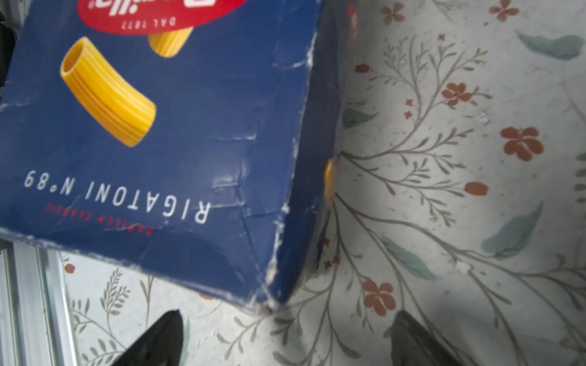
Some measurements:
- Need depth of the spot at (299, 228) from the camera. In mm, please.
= 75
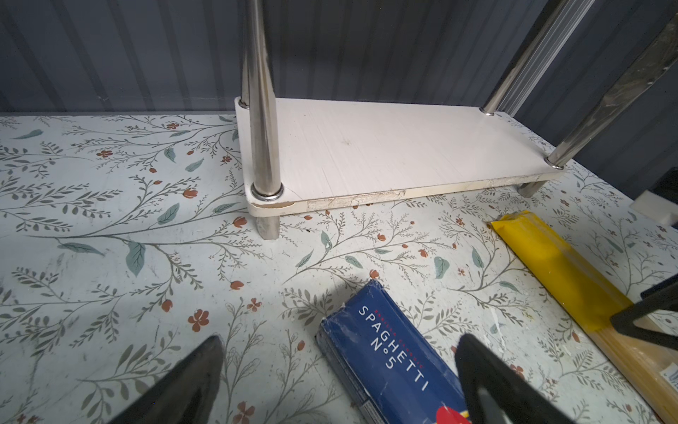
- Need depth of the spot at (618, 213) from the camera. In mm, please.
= 461
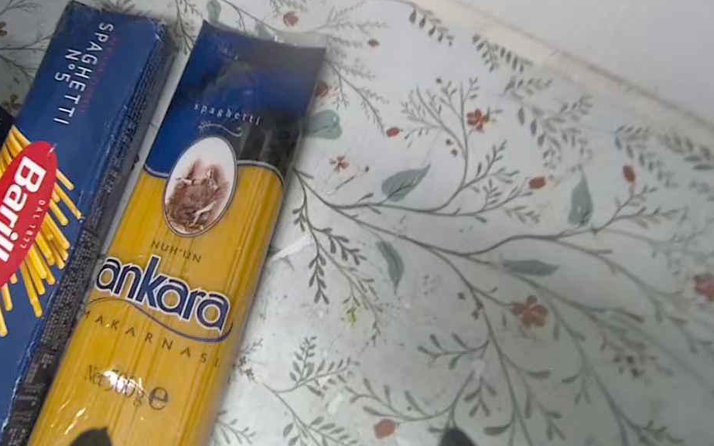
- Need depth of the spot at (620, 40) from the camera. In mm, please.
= 266
